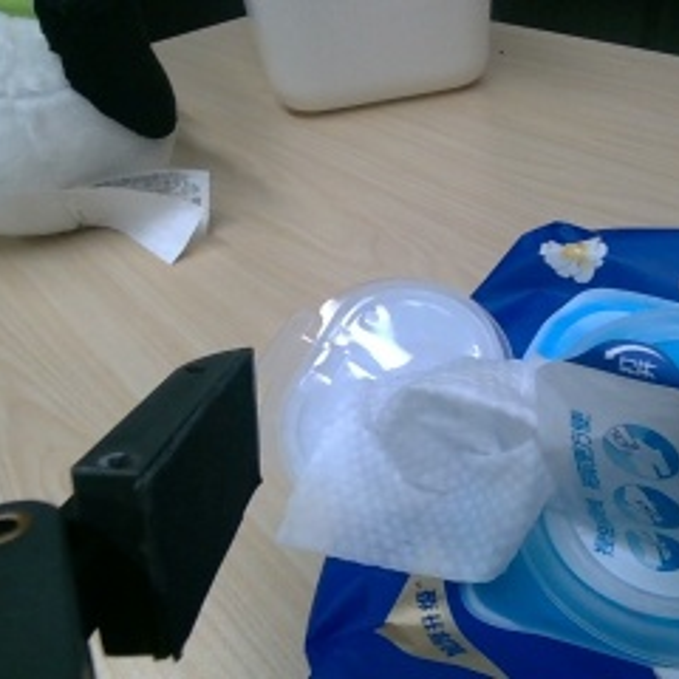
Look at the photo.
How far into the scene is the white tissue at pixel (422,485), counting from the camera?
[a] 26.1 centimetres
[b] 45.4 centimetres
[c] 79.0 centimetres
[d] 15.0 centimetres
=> d
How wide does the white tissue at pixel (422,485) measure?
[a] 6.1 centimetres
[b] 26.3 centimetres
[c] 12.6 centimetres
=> a
